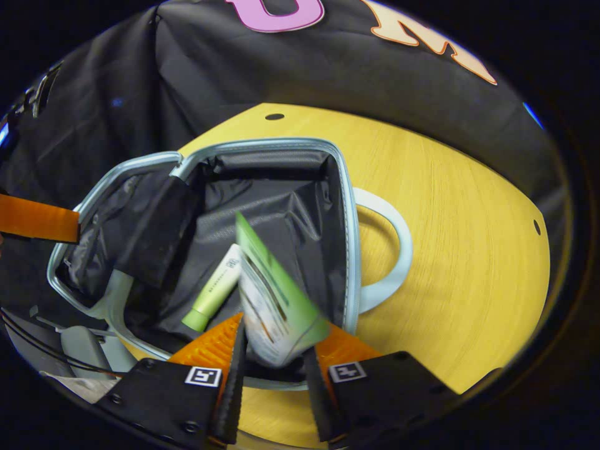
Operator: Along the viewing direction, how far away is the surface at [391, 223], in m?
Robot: 0.225 m, roughly.
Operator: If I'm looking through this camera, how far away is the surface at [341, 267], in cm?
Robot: The surface at [341, 267] sits about 17.3 cm away.
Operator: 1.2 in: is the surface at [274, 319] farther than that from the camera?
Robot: yes
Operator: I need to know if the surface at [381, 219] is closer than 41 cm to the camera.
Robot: yes
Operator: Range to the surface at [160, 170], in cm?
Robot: Somewhere near 27.9 cm.
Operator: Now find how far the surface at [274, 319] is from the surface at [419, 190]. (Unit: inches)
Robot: 14.8 in or so.
